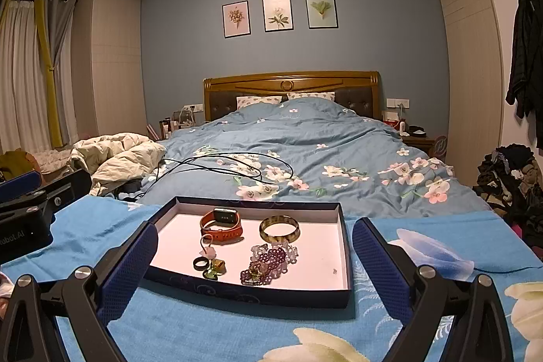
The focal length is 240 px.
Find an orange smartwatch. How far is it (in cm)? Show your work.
Pixel: (223, 217)
Endpoints: (200, 226), (240, 222)
Size in pixels = √((240 - 200)² + (226 - 222)²) = 40 px
Physical size ≈ 6.7 cm
Distance = focal length · physical size / size in pixels = 240 · 6.7 / 40 = 40.2 cm
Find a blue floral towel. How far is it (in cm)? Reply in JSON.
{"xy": [186, 343], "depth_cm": 17.6}
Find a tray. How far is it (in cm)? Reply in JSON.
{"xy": [318, 279], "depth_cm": 25.7}
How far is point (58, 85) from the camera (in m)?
1.921
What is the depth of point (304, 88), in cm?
222.9
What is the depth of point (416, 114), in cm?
204.0
